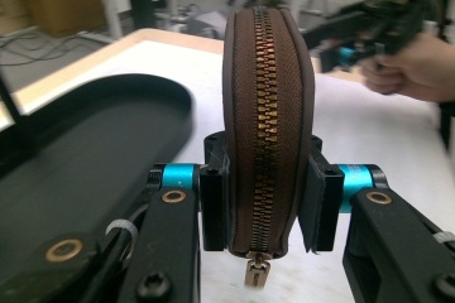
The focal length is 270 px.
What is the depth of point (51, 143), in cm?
29.4
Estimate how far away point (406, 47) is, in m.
0.28
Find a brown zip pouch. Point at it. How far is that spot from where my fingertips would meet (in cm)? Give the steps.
Where the fingertips would meet: pixel (261, 166), depth ≈ 11.2 cm
Brown zip pouch: pixel (268, 76), depth ≈ 8.0 cm
Ahead = object depth − fingertip depth = 8.0 − 11.2 = -3.2 cm
Right of the fingertips ≈ -0.1 cm
Down from the fingertips ≈ -2.8 cm
Straight-line distance = √(ahead² + right² + down²) = √((-3.2)² + (-0.1)² + (-2.8)²) = 4.3 cm
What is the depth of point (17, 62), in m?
1.76
